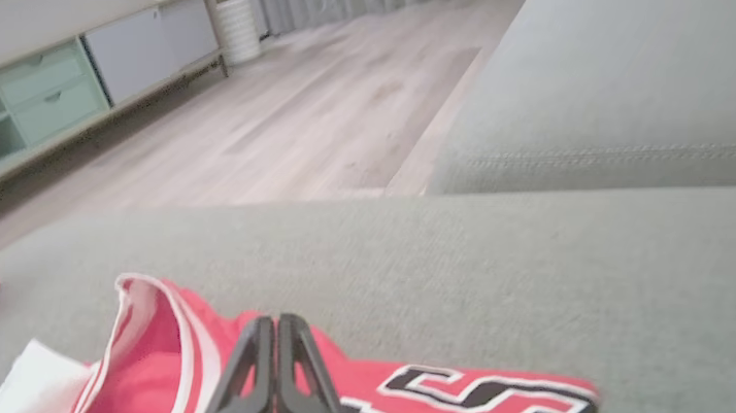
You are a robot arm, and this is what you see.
Input: is the low cabinet near 22,117 behind the surface at 386,72 depth-wise
1) No
2) Yes
Output: 1
Input: How far is the surface at 347,257 away from the low cabinet near 22,117?
1) 392.5 centimeters
2) 205.0 centimeters
3) 107.1 centimeters
Output: 2
Input: What's the depth of the surface at 202,14 in this frame?
1) 283.1 centimeters
2) 587.0 centimeters
Output: 1
Input: Which one is closer to the lens, the surface at 576,45 or the surface at 347,257, in this image?
1) the surface at 347,257
2) the surface at 576,45
Output: 1
Input: What's the distance from my viewpoint to the surface at 464,377?
1) 17.2 centimeters
2) 32.5 centimeters
Output: 1
